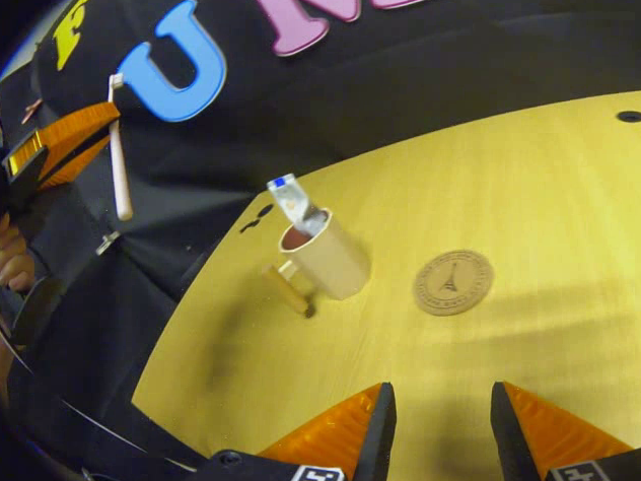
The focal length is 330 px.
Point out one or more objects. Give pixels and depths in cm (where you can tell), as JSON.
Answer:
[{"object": "wooden desktop", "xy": [607, 278], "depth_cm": 20.0}, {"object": "beige cup", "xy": [329, 254], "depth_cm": 37.9}, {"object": "toothpaste tube", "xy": [289, 201], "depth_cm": 39.0}, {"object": "round brown coaster", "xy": [451, 281], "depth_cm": 32.4}, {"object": "handle", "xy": [289, 290], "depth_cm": 41.5}, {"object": "toothbrush", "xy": [118, 158]}]

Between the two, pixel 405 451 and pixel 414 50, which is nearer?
pixel 405 451

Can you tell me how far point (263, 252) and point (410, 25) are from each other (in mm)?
591

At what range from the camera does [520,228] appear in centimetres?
31.8

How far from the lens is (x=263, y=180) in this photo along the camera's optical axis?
2.958 feet

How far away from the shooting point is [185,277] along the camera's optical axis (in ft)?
3.565

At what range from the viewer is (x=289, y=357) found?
394 mm

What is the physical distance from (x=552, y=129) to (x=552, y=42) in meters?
0.220

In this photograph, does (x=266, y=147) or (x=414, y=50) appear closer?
(x=414, y=50)

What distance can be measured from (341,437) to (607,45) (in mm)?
772

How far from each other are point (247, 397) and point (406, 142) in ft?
2.198

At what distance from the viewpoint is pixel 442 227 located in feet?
1.339

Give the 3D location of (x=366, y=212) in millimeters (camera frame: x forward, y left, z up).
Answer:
(560, -80, 55)

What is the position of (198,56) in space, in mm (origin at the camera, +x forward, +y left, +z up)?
(611, 333, 471)

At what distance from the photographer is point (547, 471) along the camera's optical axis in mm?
51

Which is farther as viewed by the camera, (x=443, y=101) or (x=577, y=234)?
(x=443, y=101)

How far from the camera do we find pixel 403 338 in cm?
30.7

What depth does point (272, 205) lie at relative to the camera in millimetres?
861
